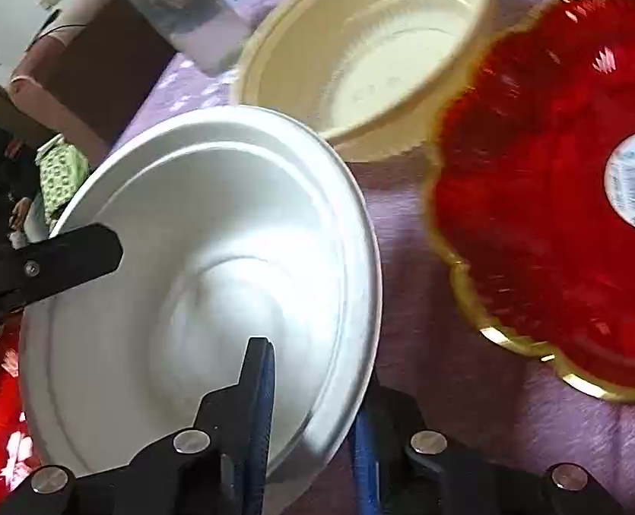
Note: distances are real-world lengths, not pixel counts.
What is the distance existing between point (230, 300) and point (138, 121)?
37.6cm

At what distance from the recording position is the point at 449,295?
0.511ft

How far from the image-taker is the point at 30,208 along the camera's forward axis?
1.991 metres

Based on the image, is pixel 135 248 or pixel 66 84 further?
pixel 66 84

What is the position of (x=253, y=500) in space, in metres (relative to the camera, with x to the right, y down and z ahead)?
(-0.011, 0.042, 0.073)

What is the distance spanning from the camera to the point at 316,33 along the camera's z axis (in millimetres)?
257

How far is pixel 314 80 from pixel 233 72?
0.501 ft

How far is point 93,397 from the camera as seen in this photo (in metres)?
0.146

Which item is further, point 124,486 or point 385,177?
point 385,177

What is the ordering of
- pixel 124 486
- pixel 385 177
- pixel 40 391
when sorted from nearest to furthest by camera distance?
1. pixel 124 486
2. pixel 40 391
3. pixel 385 177

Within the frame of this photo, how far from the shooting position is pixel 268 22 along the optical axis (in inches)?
10.00

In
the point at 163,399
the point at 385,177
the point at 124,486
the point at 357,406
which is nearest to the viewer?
the point at 124,486

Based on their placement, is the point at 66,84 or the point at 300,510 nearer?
the point at 300,510

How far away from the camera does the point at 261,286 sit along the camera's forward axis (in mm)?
155

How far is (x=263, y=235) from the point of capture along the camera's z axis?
0.155 meters

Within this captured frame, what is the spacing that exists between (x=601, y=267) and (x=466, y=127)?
0.071 m

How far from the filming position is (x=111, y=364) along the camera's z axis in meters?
0.157

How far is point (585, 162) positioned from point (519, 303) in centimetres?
6.3

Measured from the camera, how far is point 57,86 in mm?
1123

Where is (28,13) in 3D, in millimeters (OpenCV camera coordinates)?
(-1695, -1415, 2074)

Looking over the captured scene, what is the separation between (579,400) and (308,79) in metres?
0.226

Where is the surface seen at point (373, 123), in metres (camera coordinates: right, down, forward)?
(0.021, -0.049, 0.167)

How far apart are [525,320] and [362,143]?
0.096 metres
